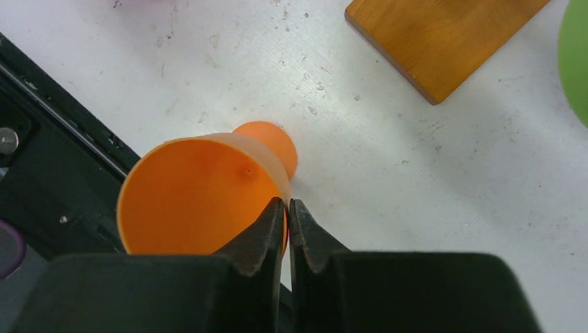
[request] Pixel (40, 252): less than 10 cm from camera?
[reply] No.
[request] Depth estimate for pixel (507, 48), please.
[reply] 27.2 cm.
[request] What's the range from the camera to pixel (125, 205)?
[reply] 14.3 cm.
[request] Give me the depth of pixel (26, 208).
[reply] 34.1 cm.
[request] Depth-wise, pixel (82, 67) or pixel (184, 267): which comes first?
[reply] Pixel (184, 267).
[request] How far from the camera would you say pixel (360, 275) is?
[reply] 3.3 cm.
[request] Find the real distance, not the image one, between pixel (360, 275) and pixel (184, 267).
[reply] 1.9 cm.
